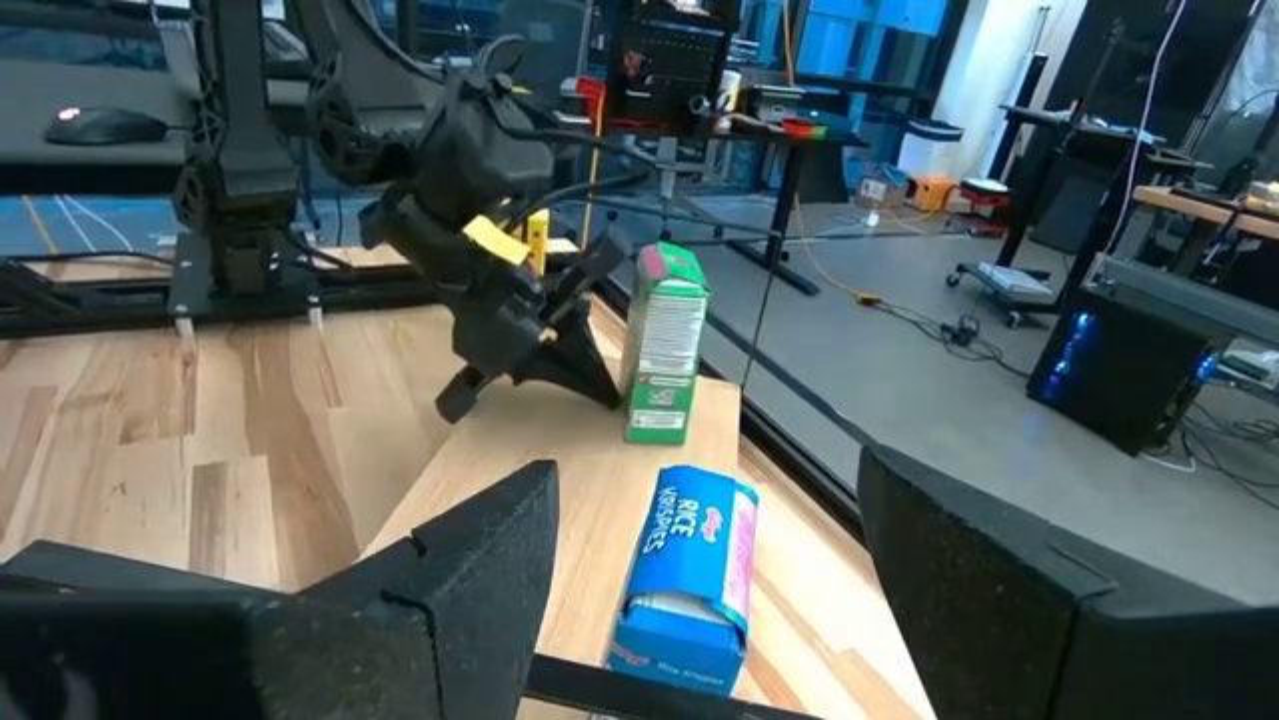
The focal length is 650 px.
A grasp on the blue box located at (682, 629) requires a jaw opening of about three centimetres.
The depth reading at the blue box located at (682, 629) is seventeen centimetres.
